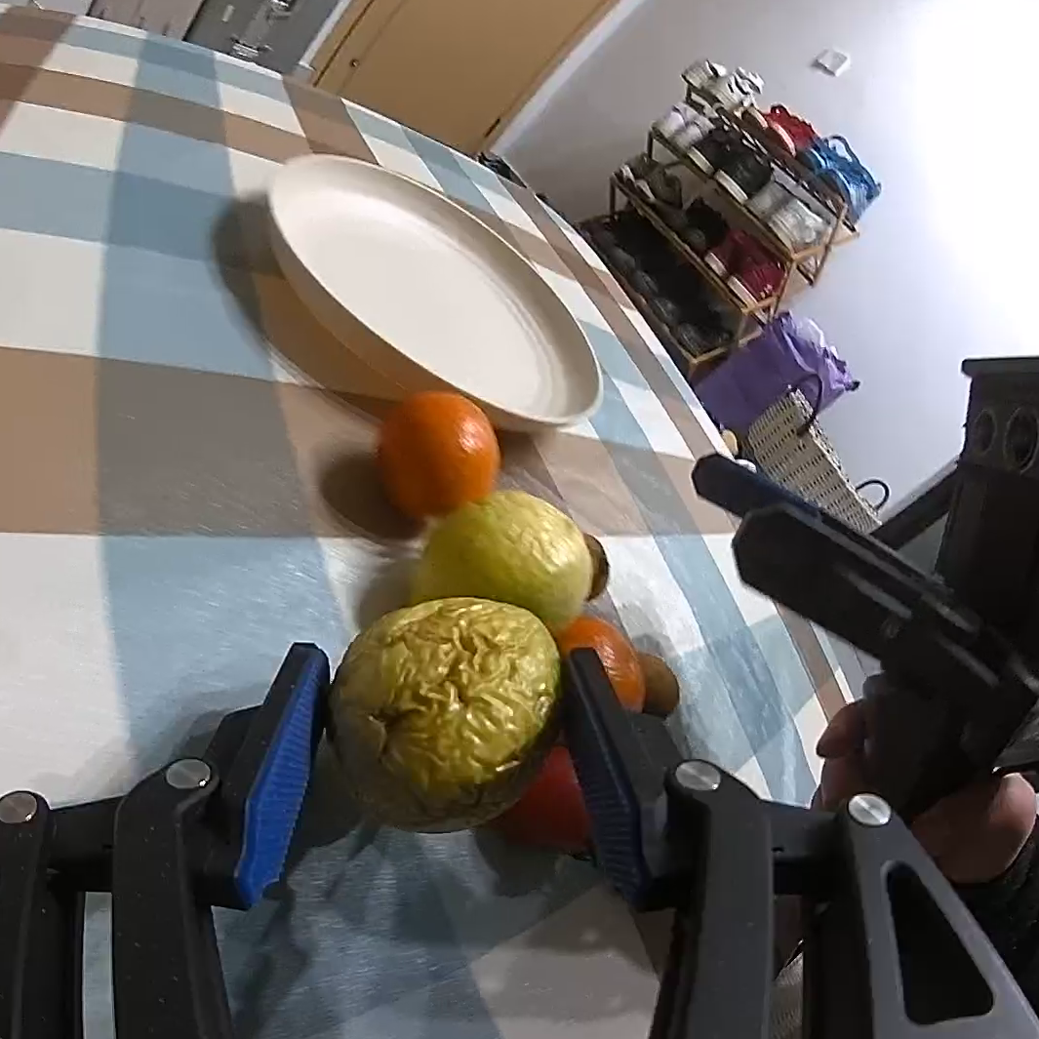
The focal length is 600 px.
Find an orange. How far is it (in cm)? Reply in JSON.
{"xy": [439, 459], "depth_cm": 19.7}
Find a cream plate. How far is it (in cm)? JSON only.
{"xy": [407, 277], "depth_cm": 33.6}
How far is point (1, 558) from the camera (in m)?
0.127
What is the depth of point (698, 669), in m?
0.295
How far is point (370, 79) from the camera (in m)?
2.187
